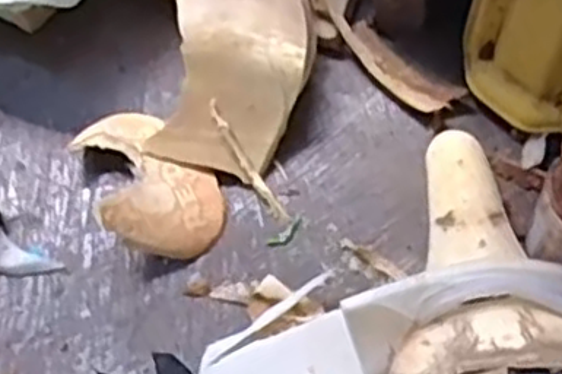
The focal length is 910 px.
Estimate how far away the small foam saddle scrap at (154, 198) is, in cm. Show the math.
Endpoints: (88, 126), (208, 250)
Real span ≈ 12.0 cm
Span in the image = √((208 − 88)² + (250 − 126)²) = 173 px
Depth = focal length × real span / span in the image = 910 × 12.0 / 173 = 63.1 cm
